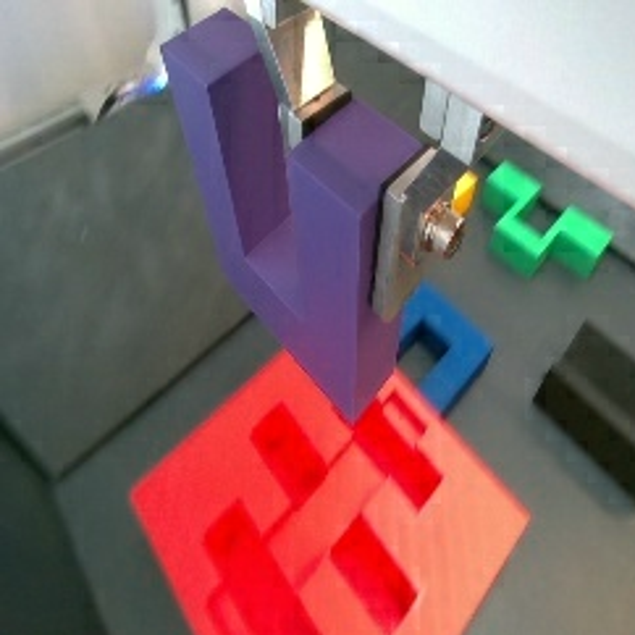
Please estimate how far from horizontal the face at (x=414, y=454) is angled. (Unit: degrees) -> 75 degrees
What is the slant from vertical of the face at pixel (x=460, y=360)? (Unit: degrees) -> 89 degrees
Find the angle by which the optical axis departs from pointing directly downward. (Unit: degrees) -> 41 degrees
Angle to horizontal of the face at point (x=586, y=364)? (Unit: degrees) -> 49 degrees
